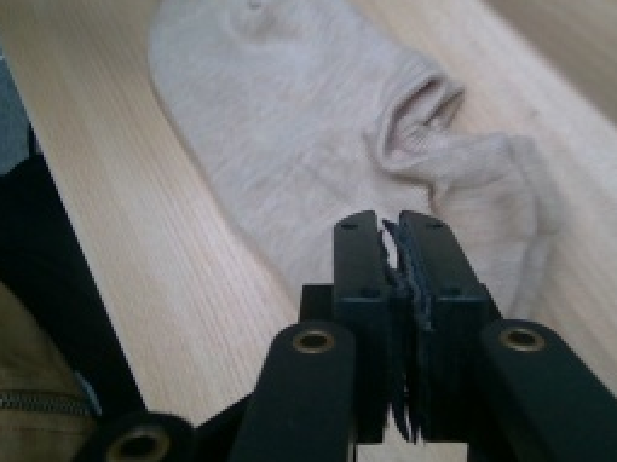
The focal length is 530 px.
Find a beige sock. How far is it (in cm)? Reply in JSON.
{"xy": [310, 107], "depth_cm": 19.4}
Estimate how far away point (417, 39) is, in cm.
19.4
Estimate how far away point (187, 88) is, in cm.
21.0
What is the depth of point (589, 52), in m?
0.176
